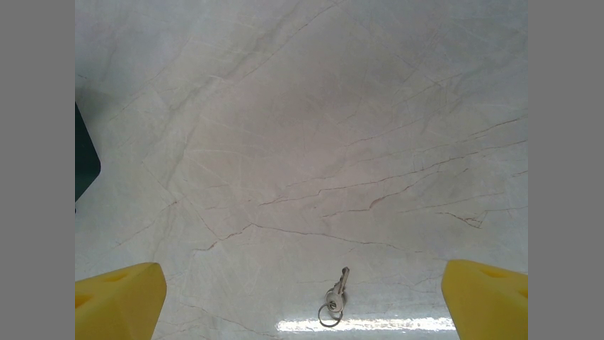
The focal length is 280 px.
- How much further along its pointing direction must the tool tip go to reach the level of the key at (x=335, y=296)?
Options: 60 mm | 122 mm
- 60 mm
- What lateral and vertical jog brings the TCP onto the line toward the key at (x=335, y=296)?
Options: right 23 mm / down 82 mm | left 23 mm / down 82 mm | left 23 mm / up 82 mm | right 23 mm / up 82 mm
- right 23 mm / down 82 mm
